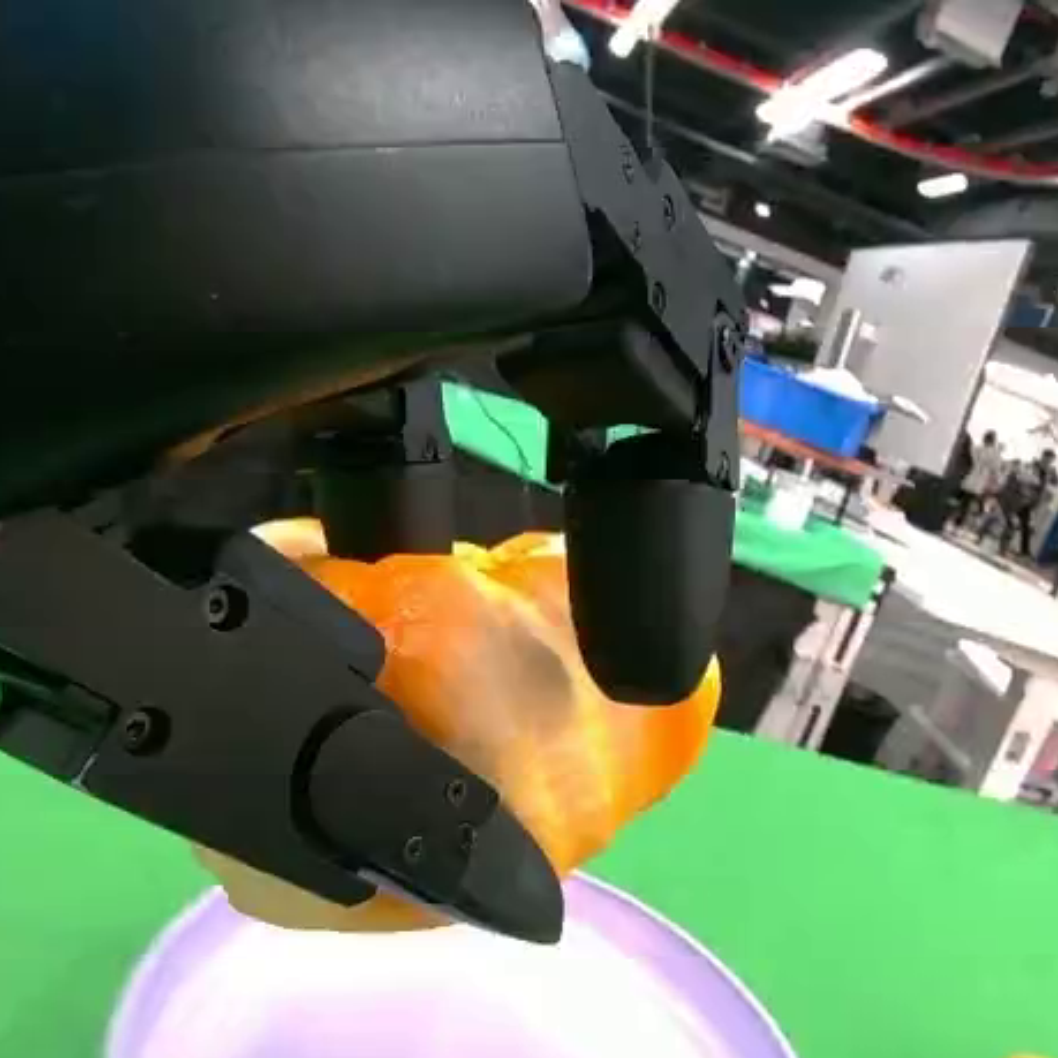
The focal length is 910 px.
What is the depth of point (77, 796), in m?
0.337
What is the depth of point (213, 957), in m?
0.264
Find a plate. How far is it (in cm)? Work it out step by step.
Pixel: (240, 1013)
Opposite edges: (127, 991), (745, 991)
Size in pixels = 745 − 127 = 618 px
Real size ≈ 19.0 cm
Depth = focal length × real size ÷ size in pixels = 910 × 19.0 ÷ 618 = 28.0 cm
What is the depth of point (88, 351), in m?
0.057
